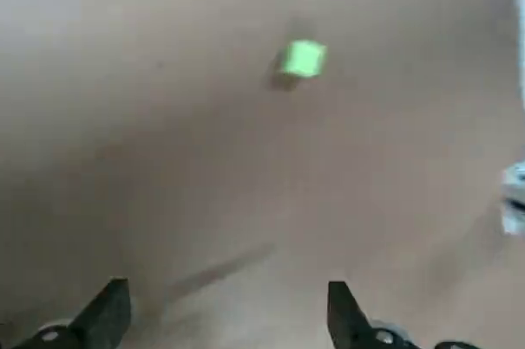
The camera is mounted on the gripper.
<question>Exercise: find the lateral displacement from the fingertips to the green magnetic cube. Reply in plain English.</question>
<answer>Compared with the fingertips, the green magnetic cube sits off to the side by 4.4 cm to the right.</answer>
